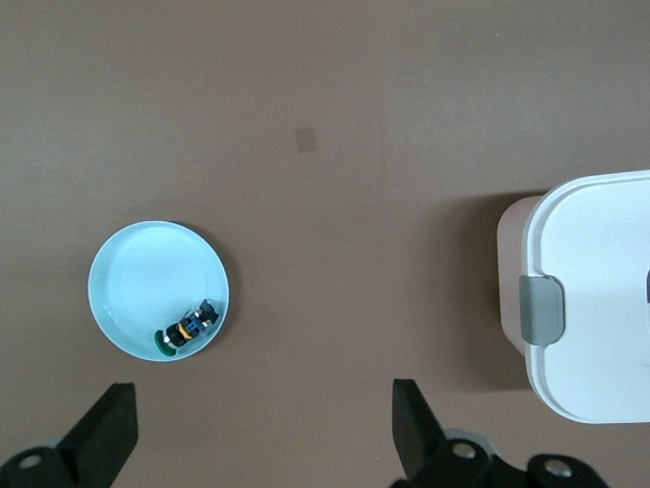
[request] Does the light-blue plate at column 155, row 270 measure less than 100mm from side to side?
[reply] No
